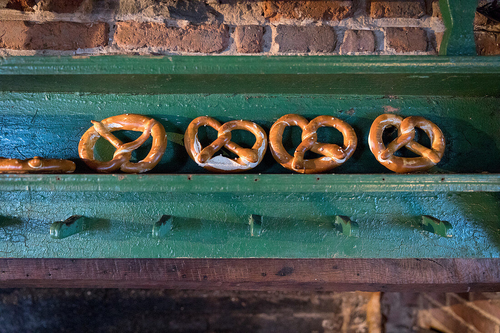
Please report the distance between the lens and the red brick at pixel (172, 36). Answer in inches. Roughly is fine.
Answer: 24 inches.
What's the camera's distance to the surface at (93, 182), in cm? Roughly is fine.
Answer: 48 centimetres.
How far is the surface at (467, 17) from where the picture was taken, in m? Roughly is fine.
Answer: 0.52 metres.
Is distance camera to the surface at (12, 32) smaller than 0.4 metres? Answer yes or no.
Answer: No.
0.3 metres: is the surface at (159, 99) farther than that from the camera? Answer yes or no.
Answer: Yes.
